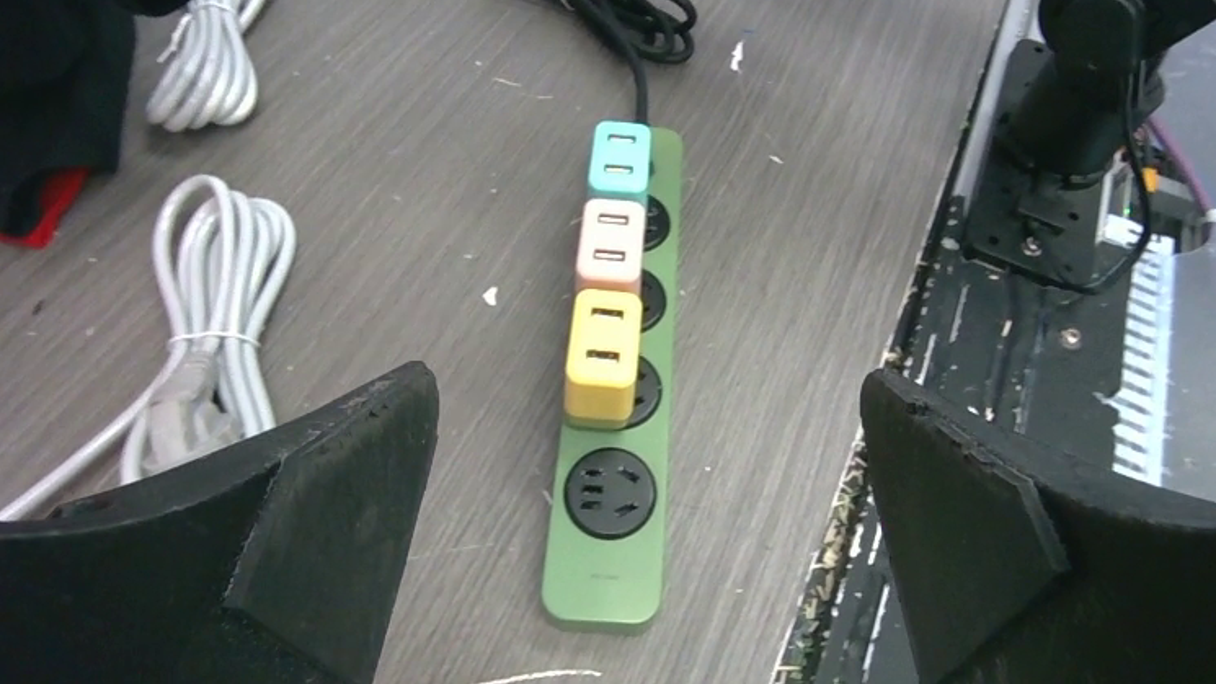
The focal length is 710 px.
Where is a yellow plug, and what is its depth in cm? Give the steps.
Location: (604, 337)
Endpoints: (595, 426), (609, 291)
Size in the image = √((609 − 595)² + (426 − 291)²) = 136 px
Real size ≈ 5.3 cm
Distance = focal length × real size ÷ size in the image = 710 × 5.3 ÷ 136 = 27.7 cm
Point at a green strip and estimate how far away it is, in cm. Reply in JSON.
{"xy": [604, 573], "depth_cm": 27.3}
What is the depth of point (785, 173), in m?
0.411
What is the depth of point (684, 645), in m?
0.279
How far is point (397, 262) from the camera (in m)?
0.359
